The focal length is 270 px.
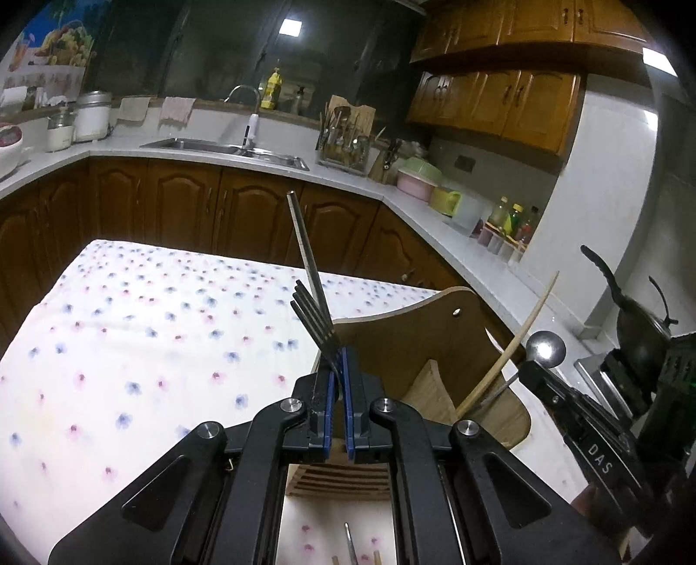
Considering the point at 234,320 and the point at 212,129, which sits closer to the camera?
the point at 234,320

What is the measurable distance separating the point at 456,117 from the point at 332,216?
2.742 feet

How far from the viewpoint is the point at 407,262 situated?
93.1 centimetres

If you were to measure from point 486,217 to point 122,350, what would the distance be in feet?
4.847

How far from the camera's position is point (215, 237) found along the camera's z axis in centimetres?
111.5

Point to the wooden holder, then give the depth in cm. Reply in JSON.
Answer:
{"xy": [440, 348], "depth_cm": 16.3}

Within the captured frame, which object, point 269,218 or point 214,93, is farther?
point 214,93

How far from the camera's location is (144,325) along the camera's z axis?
258mm

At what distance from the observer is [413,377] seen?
0.174 m

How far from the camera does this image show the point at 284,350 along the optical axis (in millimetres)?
310

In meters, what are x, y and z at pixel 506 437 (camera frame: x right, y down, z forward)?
(0.120, 0.106, 0.137)

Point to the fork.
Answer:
(316, 320)

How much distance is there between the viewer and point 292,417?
7.3cm

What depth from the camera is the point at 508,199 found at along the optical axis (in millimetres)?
1026

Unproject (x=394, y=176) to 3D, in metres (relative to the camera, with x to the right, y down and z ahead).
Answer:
(0.366, -0.675, 1.532)

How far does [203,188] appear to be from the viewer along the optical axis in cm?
98.1

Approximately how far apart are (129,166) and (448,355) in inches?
51.00

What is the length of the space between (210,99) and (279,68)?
476 millimetres

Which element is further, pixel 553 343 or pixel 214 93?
pixel 214 93
